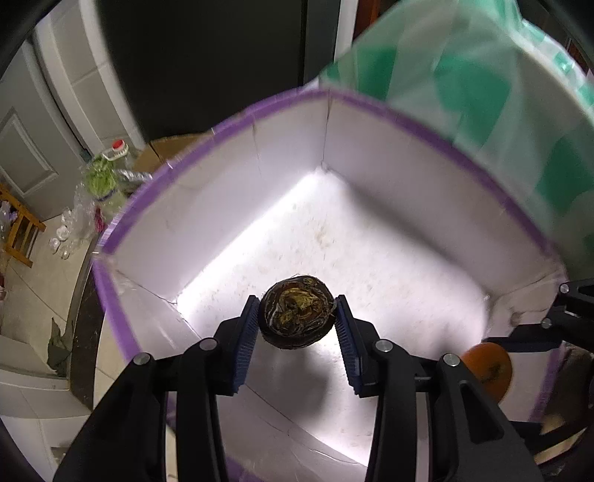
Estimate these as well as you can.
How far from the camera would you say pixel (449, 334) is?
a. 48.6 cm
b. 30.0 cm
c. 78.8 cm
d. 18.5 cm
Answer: d
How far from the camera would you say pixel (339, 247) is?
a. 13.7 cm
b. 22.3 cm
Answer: b
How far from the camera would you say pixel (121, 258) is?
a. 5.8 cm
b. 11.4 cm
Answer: b
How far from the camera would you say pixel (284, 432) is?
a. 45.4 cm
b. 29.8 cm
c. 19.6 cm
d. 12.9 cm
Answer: d
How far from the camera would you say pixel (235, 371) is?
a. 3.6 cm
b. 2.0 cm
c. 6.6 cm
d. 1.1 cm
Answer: c
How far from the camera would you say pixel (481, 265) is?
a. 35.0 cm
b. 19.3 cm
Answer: b
